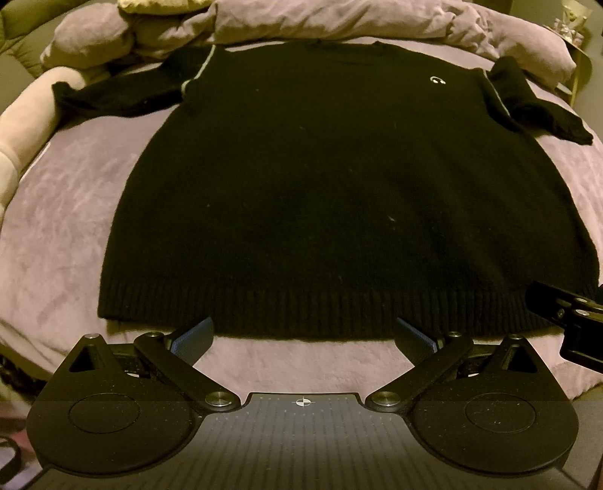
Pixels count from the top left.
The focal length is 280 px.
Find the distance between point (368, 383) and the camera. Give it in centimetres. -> 19.0
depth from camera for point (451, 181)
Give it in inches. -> 10.5
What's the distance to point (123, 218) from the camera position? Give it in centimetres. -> 24.3
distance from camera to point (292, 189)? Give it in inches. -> 10.2
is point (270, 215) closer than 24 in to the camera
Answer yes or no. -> Yes
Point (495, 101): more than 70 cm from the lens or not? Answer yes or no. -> No
